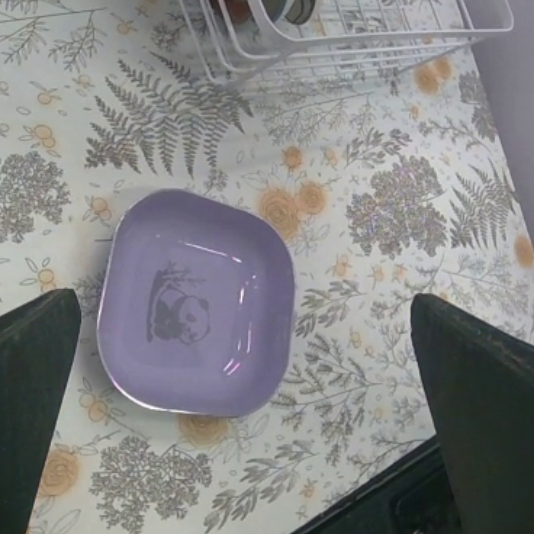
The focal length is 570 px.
> I need the approach-axis distance from the fingertips to the dish located at (x=196, y=308). Measure in cm. A rough figure will do. Answer in a sentence.
Along where the gripper points, the separation between its tips and the dish located at (x=196, y=308) is 14 cm.
> How far left or right of the fingertips is the dish located at (x=196, y=308)? Measure in cm. A rough figure will do. Answer in a sentence.
The left/right displacement of the dish located at (x=196, y=308) relative to the tool tip is 4 cm to the left.
